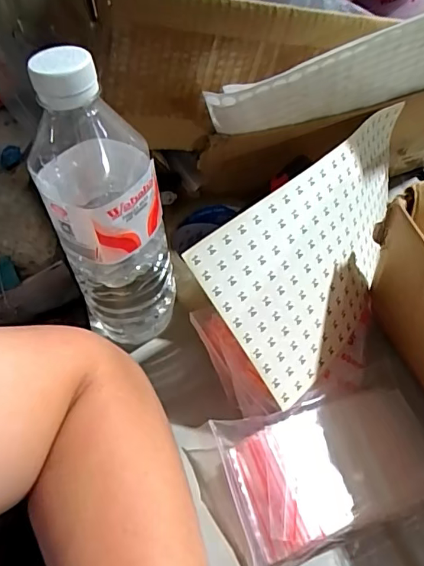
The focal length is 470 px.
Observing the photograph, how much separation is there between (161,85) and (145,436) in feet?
0.718

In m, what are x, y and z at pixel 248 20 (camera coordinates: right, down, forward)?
(0.023, -0.168, 0.285)

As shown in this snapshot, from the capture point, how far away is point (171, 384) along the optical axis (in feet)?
1.214

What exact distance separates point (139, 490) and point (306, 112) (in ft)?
0.892

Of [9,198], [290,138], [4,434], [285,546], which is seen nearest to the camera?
[4,434]

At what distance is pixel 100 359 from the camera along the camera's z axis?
0.961 ft

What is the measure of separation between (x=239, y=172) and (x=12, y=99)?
0.884 ft

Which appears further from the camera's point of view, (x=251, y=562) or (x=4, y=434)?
(x=251, y=562)

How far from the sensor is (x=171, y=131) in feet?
1.128

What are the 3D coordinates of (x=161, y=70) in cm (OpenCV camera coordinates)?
(-3.3, -13.9, 29.7)

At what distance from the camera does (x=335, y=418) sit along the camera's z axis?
0.323 meters

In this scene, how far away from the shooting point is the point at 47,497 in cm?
26.3

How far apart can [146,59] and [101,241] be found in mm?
117

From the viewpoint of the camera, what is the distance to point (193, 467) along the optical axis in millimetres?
331

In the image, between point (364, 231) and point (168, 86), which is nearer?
point (168, 86)

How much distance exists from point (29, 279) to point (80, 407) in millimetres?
212

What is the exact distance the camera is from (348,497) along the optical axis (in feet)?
0.961

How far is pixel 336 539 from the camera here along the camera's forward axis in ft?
0.957

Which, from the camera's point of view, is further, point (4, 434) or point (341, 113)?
point (341, 113)

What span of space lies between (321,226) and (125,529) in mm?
211

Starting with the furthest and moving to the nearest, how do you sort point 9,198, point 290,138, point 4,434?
point 9,198 → point 290,138 → point 4,434

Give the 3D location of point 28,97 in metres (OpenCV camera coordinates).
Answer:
(-0.189, -0.193, 0.479)

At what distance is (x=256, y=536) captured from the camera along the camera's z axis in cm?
29.7
